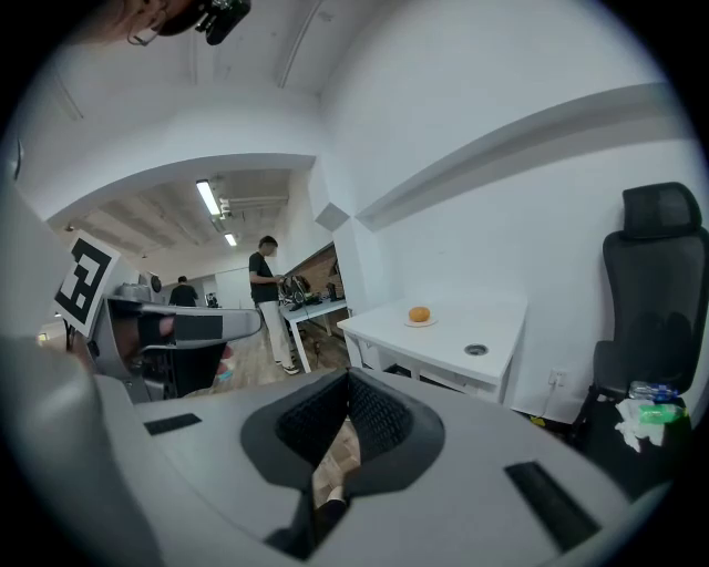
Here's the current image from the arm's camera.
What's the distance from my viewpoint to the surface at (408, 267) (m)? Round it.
1.2 metres
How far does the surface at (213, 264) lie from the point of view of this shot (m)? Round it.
4.2 metres
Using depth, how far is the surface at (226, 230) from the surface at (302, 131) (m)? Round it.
3.8 metres
